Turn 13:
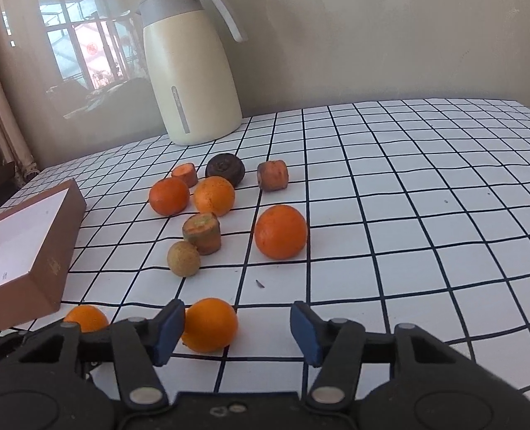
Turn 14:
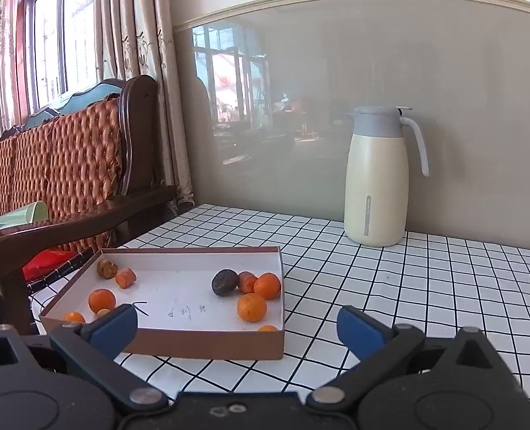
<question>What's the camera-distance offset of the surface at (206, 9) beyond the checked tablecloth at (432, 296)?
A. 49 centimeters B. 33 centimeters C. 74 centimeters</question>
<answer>B</answer>
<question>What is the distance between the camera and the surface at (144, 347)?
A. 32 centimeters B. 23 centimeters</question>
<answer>A</answer>
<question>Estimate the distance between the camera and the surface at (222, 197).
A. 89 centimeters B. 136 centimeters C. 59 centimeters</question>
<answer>A</answer>
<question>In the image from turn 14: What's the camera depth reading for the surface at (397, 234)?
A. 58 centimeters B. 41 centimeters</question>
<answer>A</answer>
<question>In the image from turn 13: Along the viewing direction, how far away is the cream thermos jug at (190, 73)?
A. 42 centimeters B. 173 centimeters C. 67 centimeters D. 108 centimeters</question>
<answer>A</answer>
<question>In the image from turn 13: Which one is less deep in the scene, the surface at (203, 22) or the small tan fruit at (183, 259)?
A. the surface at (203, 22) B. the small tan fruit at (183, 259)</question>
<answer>B</answer>
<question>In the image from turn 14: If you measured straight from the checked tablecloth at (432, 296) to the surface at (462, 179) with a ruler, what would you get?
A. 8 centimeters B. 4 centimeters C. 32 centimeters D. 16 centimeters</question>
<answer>C</answer>
